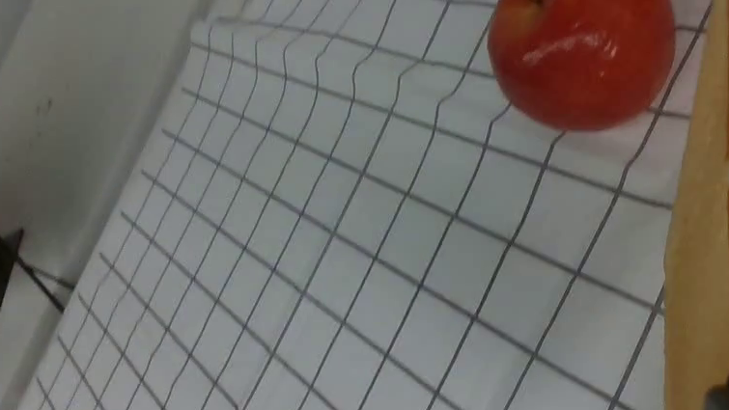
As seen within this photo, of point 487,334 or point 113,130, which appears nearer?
point 487,334

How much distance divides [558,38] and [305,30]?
1.166 feet

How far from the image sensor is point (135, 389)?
0.666m

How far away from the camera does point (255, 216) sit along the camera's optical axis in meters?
0.623

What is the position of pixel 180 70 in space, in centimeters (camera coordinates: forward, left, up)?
(85.5, 17.2, 12.6)

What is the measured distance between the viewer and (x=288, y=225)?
582 mm

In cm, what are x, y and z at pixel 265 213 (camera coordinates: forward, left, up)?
(61.2, 6.8, -0.6)

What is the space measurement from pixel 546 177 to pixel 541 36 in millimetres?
85

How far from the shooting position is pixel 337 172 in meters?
0.559

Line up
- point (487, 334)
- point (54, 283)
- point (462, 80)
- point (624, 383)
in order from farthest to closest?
point (54, 283) > point (462, 80) > point (487, 334) > point (624, 383)

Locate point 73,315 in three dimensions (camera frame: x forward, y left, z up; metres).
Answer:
(0.816, 0.259, -0.100)

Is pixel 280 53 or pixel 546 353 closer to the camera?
pixel 546 353

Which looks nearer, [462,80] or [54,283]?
[462,80]

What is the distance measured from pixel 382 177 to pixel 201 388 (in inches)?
7.72

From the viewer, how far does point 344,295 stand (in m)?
0.503

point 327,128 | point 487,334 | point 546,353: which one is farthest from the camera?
point 327,128

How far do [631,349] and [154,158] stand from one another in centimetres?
56.5

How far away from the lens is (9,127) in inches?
50.93

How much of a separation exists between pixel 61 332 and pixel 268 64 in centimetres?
33.0

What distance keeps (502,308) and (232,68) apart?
424 mm

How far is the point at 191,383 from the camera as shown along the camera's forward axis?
1.975ft

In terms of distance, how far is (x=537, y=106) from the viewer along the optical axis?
0.364 metres

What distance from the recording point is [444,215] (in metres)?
0.459
